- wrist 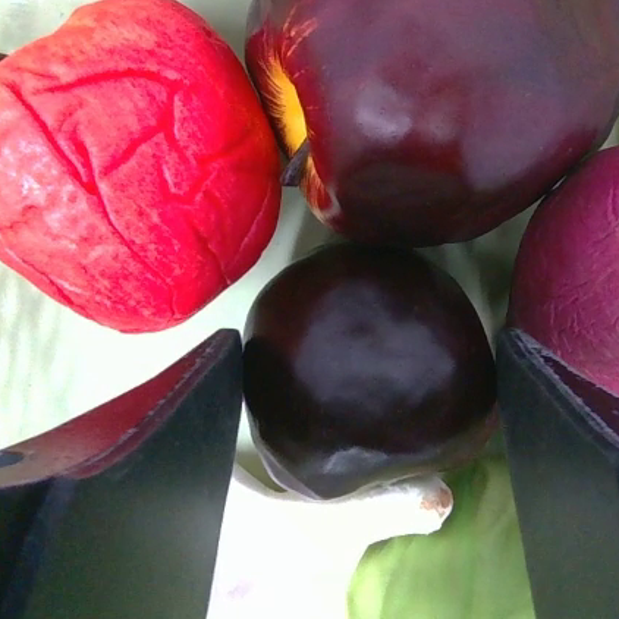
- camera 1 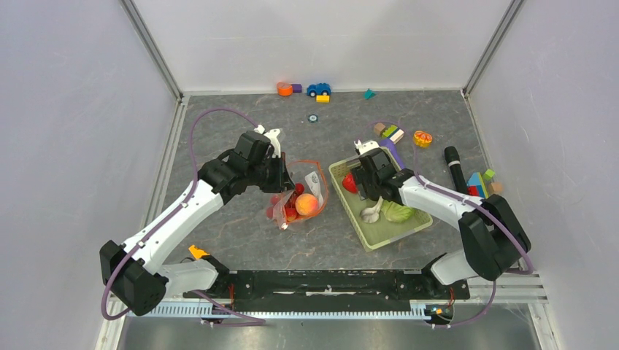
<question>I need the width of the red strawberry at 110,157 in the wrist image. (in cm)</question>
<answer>5.8cm</answer>
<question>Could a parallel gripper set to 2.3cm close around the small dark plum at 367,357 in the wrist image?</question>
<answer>nope</answer>
